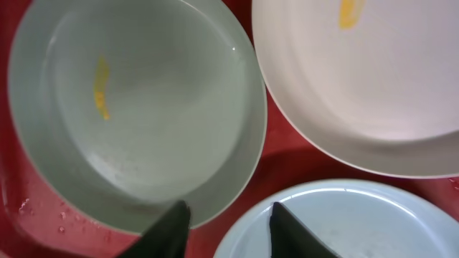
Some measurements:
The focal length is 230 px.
Q1. Need the left-right offset of the mint plate @ (x=136, y=107) wrt the fingertips. Answer in meters. Roughly is fine. Digits only. Count right as positive.
A1. -0.07

Q2. Determine the left-right offset of the blue plate @ (x=358, y=222) from the fingertips. Answer in meters. Roughly is fine. Digits only. Use signs: + is right.
A2. +0.10

Q3. Which side would I find the white plate @ (x=358, y=79) on relative to my fingers, left or right?
A3. right

